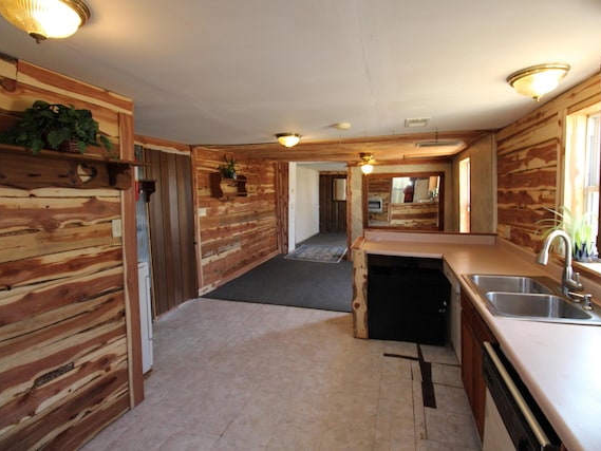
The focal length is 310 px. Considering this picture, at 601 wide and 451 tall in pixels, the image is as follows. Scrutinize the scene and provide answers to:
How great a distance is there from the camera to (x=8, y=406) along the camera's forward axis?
5.17ft

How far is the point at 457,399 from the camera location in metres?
2.15

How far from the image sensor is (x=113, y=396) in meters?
2.08

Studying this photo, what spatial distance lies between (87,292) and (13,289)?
366 millimetres

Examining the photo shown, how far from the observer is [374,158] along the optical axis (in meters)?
5.84

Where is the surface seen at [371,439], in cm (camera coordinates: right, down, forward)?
(42, 128, 185)

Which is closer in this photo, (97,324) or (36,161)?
(36,161)

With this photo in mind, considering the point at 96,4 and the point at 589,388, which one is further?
the point at 96,4

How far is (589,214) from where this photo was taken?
1.86 m

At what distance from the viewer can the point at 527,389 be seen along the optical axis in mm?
1092

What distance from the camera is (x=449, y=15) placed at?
1.17 metres

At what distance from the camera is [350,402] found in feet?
7.13

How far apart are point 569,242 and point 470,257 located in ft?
3.57

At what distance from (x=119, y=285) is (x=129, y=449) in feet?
3.16

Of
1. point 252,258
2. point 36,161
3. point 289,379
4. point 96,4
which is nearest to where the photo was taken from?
point 96,4

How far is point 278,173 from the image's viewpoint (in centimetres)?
685

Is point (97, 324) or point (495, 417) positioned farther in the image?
point (97, 324)

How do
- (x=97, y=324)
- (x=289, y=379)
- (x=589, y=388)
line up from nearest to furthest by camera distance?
(x=589, y=388) → (x=97, y=324) → (x=289, y=379)

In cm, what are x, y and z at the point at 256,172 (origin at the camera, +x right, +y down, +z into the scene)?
(-84, -101, 600)

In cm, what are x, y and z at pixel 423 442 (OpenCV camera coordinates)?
(72, 127, 181)

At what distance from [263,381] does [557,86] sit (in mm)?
2769

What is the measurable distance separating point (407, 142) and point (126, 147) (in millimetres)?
3148

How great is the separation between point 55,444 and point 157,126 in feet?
8.35
